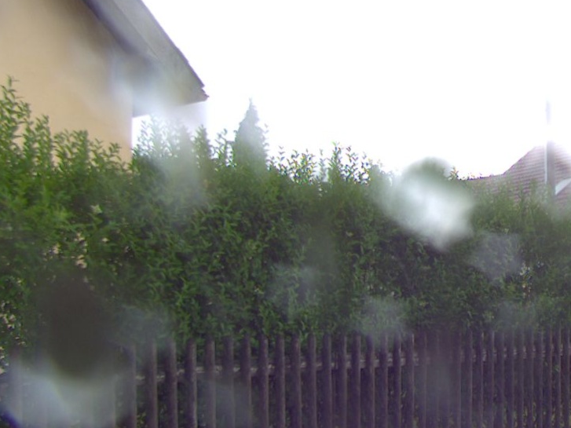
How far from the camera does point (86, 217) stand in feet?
14.9

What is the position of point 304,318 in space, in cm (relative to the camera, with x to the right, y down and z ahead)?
(12, 62, 482)

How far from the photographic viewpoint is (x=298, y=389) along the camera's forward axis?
497 cm

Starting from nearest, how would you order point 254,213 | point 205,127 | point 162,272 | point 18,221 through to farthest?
1. point 18,221
2. point 162,272
3. point 254,213
4. point 205,127

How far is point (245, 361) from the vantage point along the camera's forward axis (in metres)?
4.36

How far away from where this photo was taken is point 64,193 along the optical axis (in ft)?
13.8

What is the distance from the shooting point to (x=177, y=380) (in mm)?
4191

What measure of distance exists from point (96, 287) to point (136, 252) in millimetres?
321

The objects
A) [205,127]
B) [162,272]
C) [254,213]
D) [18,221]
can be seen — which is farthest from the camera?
[205,127]

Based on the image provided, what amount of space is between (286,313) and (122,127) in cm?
567

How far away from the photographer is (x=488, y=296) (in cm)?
562

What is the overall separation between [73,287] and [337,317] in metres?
1.61

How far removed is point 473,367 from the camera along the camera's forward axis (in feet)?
17.2

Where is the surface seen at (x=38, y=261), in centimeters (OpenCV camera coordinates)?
(-120, 24, 419)

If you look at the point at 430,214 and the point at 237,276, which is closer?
the point at 237,276

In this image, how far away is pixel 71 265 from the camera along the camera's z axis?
427cm

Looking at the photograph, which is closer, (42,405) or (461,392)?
(42,405)

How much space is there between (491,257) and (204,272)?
2342 millimetres

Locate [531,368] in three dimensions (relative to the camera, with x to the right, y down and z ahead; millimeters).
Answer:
(1841, 1117, 5603)

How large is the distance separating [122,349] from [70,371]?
286 millimetres

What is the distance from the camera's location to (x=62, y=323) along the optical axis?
4190 mm

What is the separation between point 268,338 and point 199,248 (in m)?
0.62

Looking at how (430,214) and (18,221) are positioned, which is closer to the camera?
(18,221)
